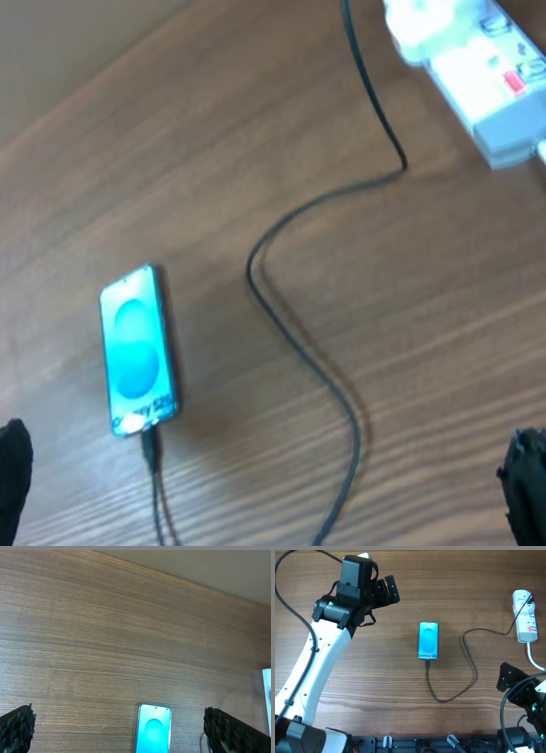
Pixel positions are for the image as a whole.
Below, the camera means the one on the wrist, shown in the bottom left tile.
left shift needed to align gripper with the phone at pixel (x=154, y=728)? no
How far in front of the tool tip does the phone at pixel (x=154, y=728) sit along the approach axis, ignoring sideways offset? 18.5 centimetres forward.
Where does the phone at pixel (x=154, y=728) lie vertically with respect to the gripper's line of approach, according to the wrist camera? That's 21.9 centimetres down, gripper frame.
